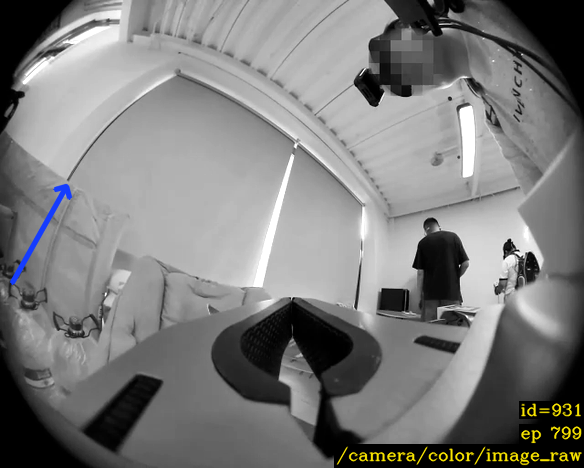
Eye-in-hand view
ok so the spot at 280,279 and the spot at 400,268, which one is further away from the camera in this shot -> spot at 400,268
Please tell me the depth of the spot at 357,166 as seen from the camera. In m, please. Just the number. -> 1.95
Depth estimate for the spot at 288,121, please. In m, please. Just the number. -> 1.37
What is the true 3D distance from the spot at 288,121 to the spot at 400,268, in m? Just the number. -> 3.20
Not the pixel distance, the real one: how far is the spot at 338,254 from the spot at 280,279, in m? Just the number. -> 0.94
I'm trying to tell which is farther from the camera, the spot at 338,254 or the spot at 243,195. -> spot at 338,254
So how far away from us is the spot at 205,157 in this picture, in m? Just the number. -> 0.90
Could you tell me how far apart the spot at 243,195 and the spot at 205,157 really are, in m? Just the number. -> 0.44
